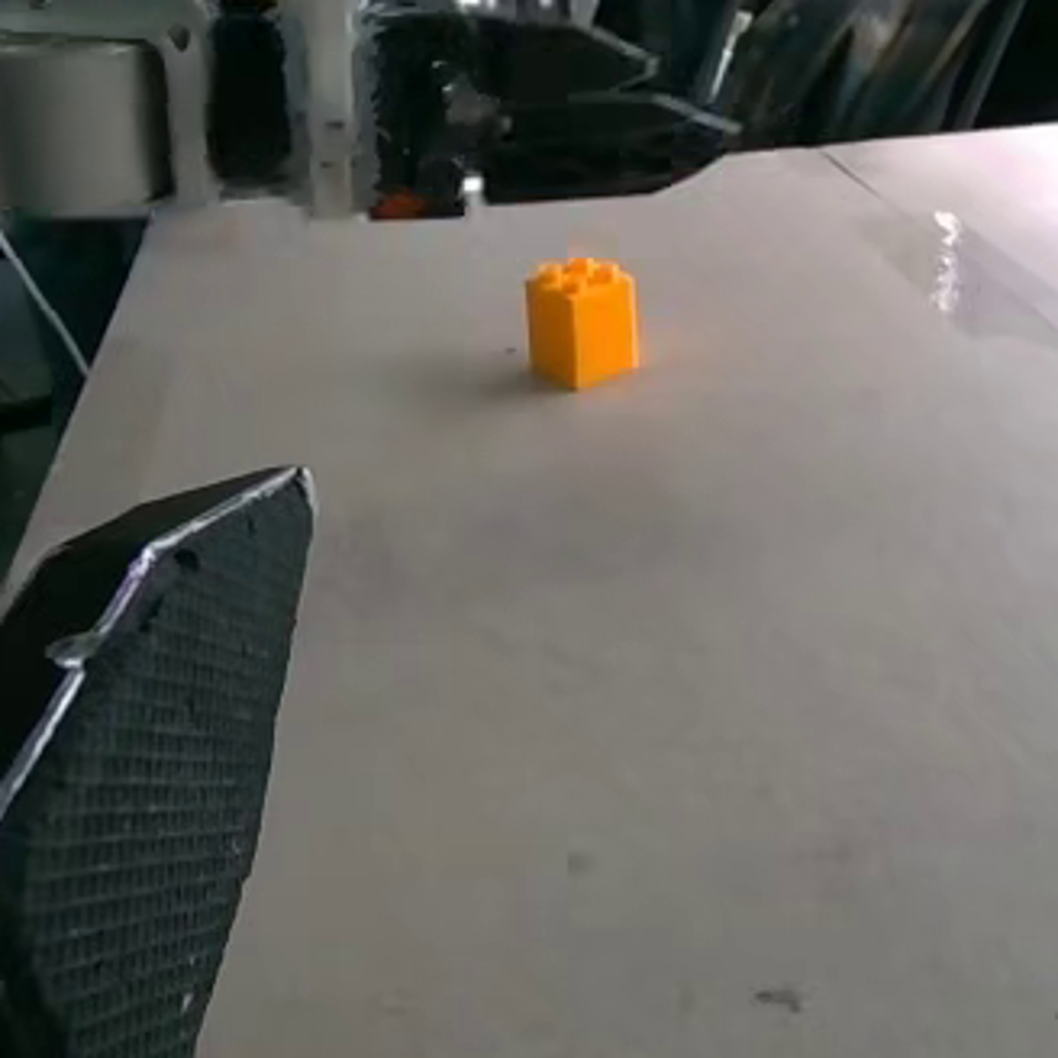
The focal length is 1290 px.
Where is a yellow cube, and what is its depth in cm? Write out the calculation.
Location: (578, 317)
Edges: (579, 258), (586, 387)
Span in the image = sqrt((586 - 579)**2 + (387 - 258)**2) = 129 px
True span ~ 4.9 cm
Distance = focal length * true span / span in the image = 1290 * 4.9 / 129 = 49.0 cm
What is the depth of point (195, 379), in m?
0.51
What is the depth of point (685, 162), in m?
0.40
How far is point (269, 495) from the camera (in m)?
0.10
